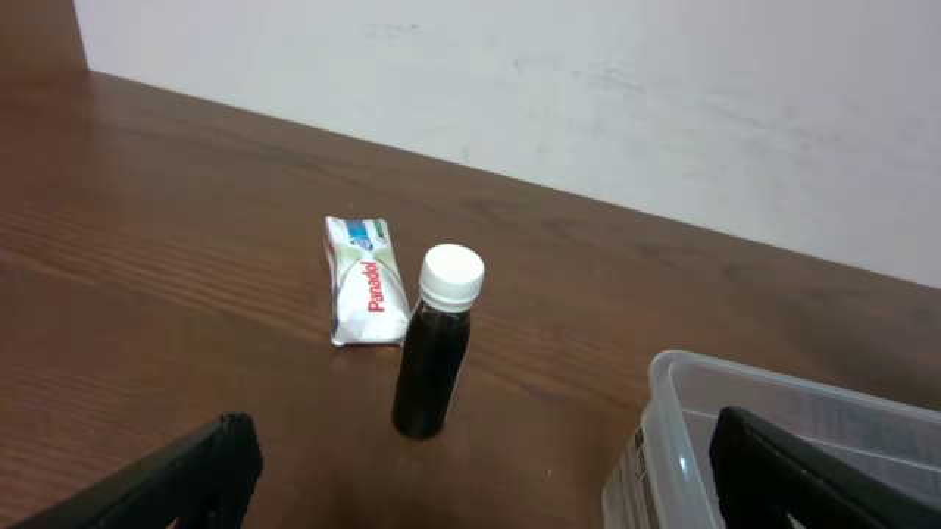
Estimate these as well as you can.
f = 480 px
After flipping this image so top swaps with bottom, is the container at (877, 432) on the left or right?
right
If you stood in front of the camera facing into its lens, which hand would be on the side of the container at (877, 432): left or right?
left
